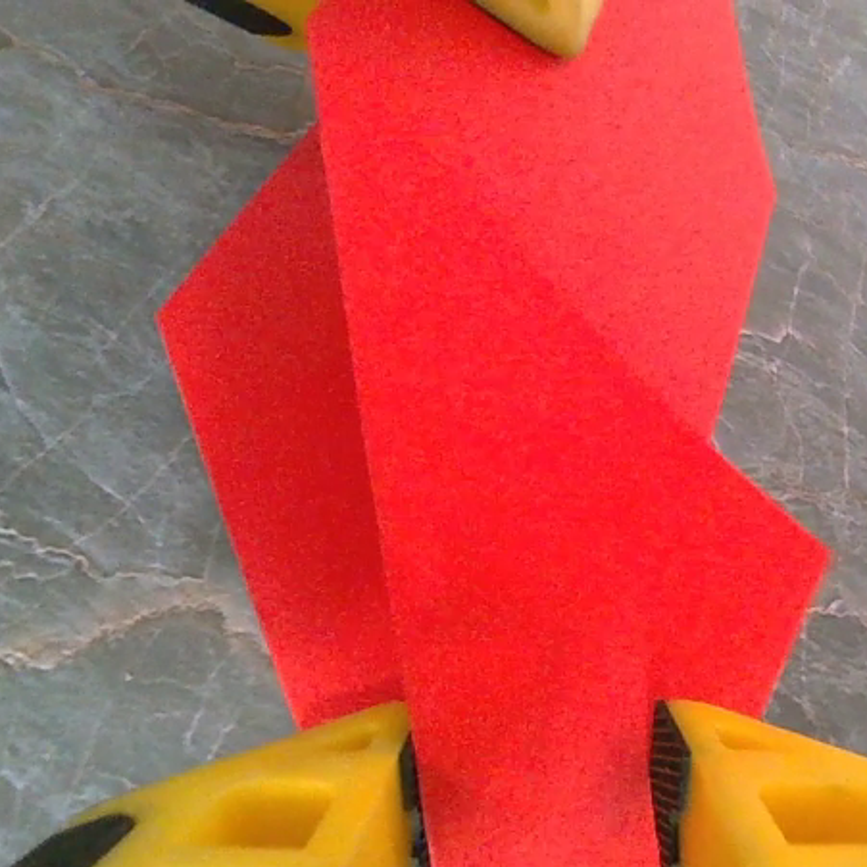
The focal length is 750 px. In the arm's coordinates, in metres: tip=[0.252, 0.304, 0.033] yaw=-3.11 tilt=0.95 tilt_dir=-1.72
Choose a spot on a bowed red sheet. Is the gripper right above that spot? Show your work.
Bowed red sheet: at (489, 543)
Going straight down, the gripper lands at: (549, 737)
Gap right in the image ≈ -0.010 m
Gap up in the image ≈ 0.020 m
Image right, in the arm's axes = (cos(yaw), sin(yaw)) = (cos(-3.11), sin(-3.11)) = (-1.000, -0.032)
Image up, in the arm's axes = (-sin(yaw), cos(yaw)) = (0.032, -1.000)
Move = gap right · image right + gap up · image up = -0.010 · (-1.000, -0.032) + 0.020 · (0.032, -1.000) = (0.011, -0.020) m
New position = tip + move = (0.252, 0.304) + (0.011, -0.020) = (0.263, 0.284) m
Length of the move = √(0.011² + (-0.020)²) = 0.023 m
Lined up (within 0.02 m)? 0.023 ≥ 0.02, so no
